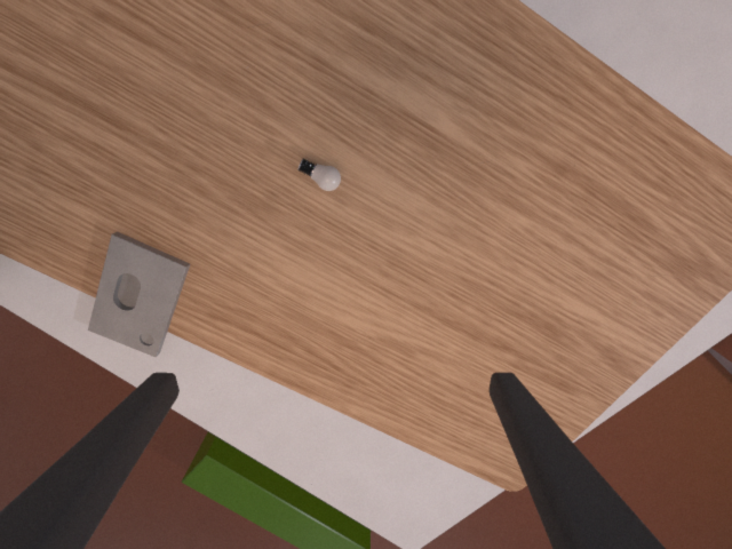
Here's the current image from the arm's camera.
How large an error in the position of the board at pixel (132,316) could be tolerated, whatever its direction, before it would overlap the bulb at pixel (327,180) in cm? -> 13.7 centimeters
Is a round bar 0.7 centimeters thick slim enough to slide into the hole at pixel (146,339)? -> yep
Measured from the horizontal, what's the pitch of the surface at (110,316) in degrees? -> 0°
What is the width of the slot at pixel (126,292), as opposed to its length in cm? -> 2.1 centimeters
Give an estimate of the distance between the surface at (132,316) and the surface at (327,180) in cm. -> 23.4 centimeters
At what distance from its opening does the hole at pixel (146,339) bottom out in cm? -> 0.3 centimeters
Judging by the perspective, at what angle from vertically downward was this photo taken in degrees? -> 23°
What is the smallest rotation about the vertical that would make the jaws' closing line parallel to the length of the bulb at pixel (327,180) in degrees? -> 27°
